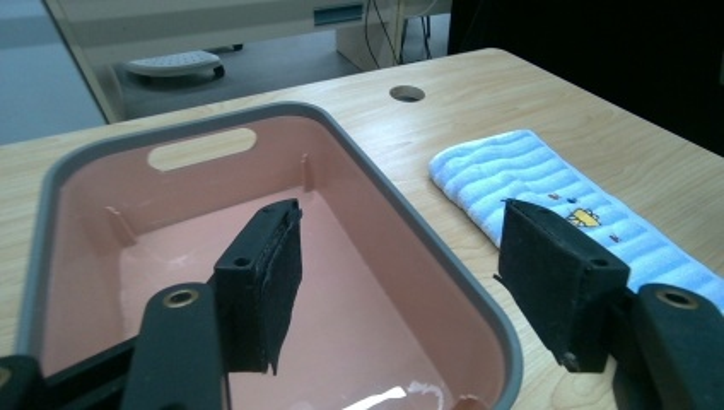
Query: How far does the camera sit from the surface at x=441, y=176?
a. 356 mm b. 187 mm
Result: a
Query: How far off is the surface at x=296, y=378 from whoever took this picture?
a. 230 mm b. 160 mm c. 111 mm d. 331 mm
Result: a
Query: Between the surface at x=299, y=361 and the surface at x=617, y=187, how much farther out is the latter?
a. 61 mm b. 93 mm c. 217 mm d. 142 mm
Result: d
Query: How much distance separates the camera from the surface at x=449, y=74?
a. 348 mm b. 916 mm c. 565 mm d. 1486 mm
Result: c
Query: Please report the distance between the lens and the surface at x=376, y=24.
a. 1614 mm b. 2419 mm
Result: a
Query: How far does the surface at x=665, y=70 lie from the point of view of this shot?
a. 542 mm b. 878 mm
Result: b
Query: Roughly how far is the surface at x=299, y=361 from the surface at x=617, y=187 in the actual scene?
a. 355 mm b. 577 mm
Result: a
